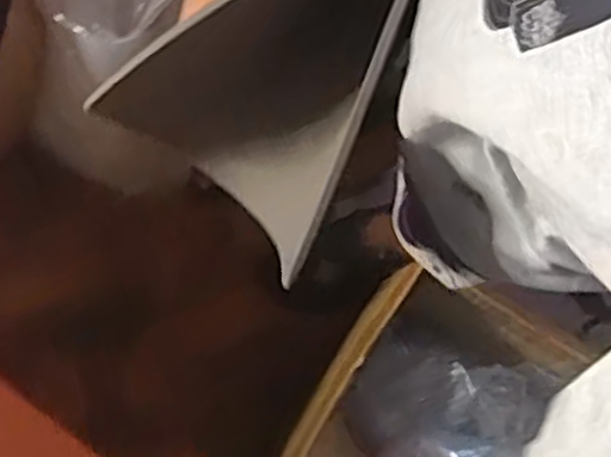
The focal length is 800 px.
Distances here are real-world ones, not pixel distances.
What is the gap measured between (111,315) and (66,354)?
9.7 centimetres

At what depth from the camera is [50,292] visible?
1.311 meters

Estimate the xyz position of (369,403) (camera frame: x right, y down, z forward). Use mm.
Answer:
(84, 237, 1142)

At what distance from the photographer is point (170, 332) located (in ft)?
4.424

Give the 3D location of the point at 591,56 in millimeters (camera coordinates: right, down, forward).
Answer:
(93, -57, 271)

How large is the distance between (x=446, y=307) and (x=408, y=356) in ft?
0.308

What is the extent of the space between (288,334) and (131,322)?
26.1 cm

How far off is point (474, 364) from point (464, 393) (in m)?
0.051

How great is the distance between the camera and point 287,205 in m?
0.760

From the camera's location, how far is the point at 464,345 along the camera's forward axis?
3.765 feet

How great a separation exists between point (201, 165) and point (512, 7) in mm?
461

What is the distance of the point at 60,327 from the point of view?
1303 millimetres

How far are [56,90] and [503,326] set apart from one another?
682mm

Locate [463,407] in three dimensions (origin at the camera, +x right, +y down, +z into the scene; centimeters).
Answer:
(20.8, 23.7, 113.3)

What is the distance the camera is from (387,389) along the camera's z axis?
3.761 ft

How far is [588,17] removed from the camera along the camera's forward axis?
0.901 feet

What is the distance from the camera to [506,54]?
1.061ft

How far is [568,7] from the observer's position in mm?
288
